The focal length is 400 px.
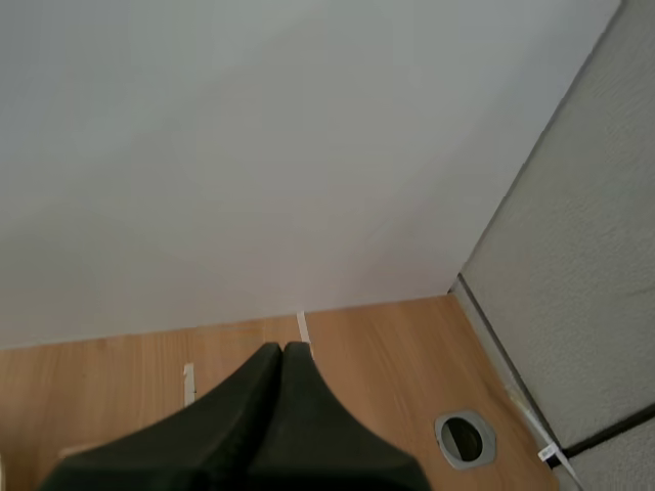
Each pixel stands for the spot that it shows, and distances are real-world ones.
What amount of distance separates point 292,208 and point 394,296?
0.275 meters

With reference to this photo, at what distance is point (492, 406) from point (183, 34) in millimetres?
567

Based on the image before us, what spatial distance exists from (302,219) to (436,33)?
0.232 metres

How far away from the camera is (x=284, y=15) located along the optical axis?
0.294 m

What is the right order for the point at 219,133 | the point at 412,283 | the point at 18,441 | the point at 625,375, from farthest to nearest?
the point at 412,283 > the point at 18,441 > the point at 625,375 > the point at 219,133

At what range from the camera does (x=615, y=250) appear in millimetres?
397

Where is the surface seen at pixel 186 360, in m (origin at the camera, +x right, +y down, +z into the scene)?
(-0.193, 0.150, 0.534)

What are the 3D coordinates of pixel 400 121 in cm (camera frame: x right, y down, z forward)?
(7.0, -12.8, 39.3)

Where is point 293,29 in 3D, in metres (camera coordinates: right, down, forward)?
(-0.028, -0.170, 0.303)

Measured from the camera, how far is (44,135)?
1.045 feet

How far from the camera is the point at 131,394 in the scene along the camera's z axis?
49.3 cm

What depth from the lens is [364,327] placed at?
608 mm

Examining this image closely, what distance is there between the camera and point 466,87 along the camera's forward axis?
38.2 centimetres

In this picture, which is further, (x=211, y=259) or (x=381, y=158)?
(x=211, y=259)

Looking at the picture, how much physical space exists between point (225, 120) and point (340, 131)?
108 millimetres

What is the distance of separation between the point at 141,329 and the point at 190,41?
0.401 metres

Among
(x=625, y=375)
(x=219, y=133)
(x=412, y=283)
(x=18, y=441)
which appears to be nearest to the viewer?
(x=219, y=133)

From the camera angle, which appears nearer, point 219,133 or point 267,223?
point 219,133

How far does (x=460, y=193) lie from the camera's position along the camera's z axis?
498 mm

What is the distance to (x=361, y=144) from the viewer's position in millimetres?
403

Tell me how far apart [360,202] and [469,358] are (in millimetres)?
309

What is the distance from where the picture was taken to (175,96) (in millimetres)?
321

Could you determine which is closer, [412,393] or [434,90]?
[434,90]
